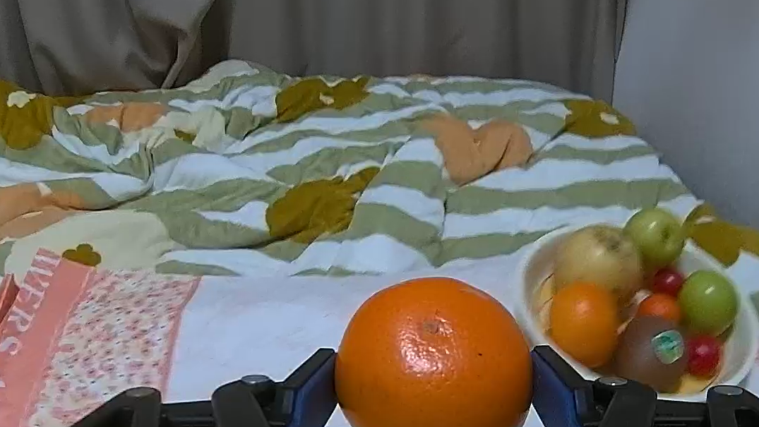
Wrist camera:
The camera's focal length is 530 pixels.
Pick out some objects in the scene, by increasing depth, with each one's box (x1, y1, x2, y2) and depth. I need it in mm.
- green apple: [678, 270, 738, 336]; 363 mm
- green apple: [625, 208, 685, 275]; 402 mm

